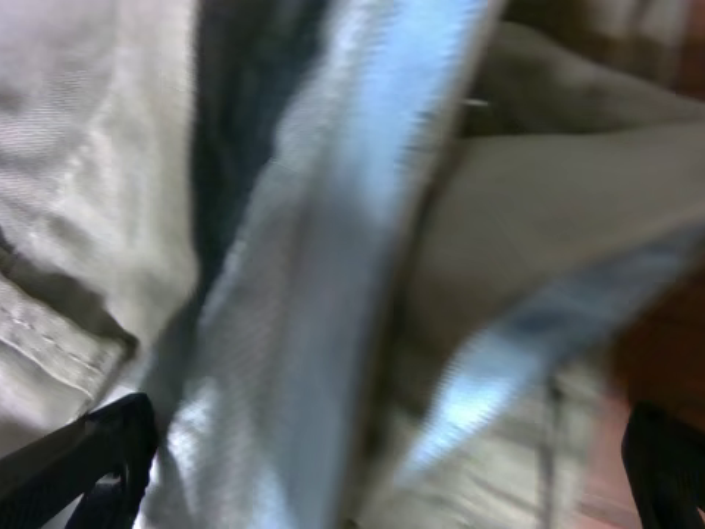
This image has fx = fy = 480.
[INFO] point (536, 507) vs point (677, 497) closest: Point (677, 497).
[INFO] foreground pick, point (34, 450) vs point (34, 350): Point (34, 450).
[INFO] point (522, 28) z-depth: 96 millimetres.
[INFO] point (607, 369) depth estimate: 101 millimetres.
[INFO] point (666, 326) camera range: 96 millimetres.
